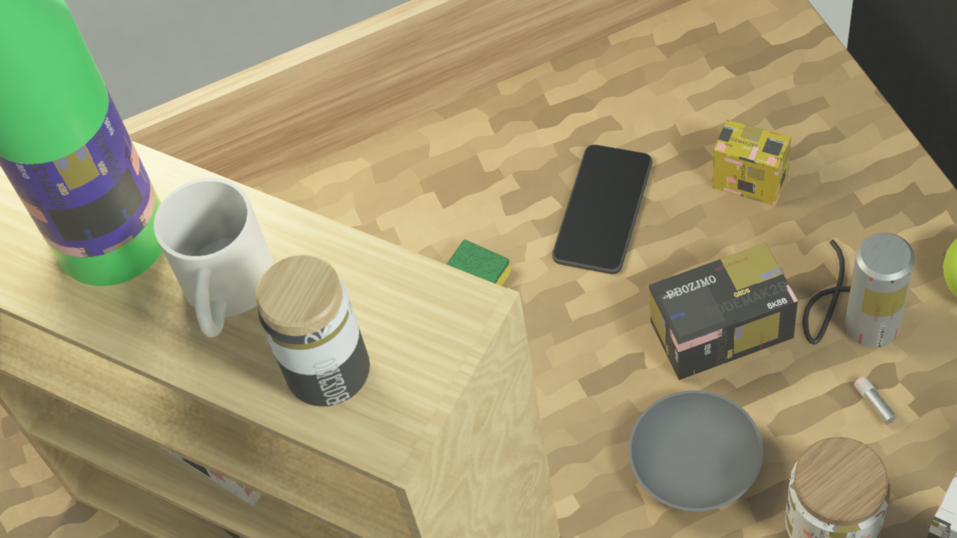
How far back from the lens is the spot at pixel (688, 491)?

5.1 feet

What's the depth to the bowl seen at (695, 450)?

5.2 feet

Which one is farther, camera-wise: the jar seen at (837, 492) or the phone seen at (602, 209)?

The phone

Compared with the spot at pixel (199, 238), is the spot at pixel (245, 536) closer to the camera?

No

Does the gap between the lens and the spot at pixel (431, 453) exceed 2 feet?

Yes

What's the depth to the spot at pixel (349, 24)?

9.7 feet

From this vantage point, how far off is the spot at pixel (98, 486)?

5.3 feet

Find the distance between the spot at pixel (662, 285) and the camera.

5.2 feet

